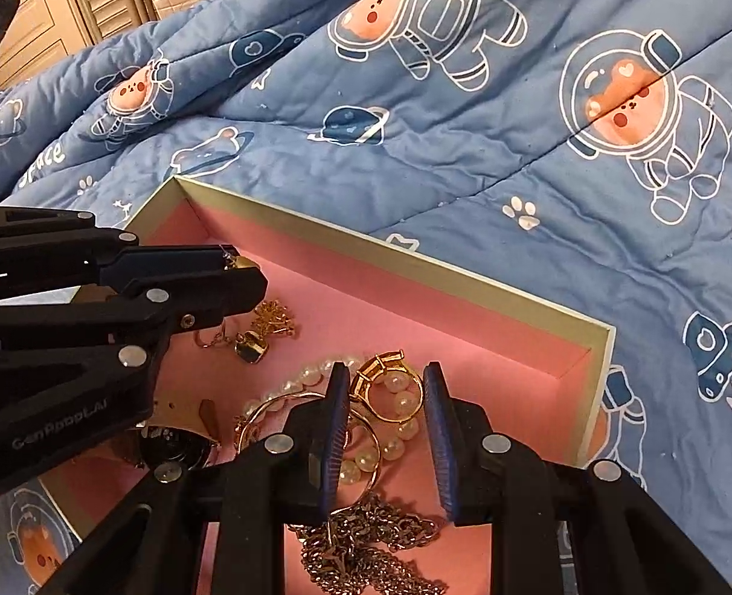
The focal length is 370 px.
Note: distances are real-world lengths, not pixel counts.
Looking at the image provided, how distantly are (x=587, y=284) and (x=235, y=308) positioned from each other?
0.155m

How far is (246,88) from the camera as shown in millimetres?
233

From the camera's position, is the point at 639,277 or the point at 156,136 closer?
the point at 639,277

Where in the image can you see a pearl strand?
(407, 429)

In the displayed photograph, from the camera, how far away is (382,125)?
21.3 cm

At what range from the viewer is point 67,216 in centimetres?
10.9

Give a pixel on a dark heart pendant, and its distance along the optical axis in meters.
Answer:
[253, 350], 0.159 meters

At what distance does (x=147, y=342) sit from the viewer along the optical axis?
8.4 centimetres

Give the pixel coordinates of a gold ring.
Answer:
[386, 380]

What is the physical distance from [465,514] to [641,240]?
164mm

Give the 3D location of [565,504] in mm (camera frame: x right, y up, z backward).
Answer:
(43, -46, -64)

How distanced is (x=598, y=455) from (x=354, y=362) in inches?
4.25

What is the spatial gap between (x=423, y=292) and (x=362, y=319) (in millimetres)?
38

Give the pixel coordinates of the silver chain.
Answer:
(374,558)

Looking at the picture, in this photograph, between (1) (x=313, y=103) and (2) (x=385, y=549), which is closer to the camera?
(2) (x=385, y=549)

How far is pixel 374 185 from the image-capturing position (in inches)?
7.86

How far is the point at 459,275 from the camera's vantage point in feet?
0.374

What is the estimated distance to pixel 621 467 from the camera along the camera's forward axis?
6.3 cm

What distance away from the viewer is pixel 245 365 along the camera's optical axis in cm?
15.8

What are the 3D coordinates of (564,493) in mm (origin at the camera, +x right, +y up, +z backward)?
(43, -44, -65)
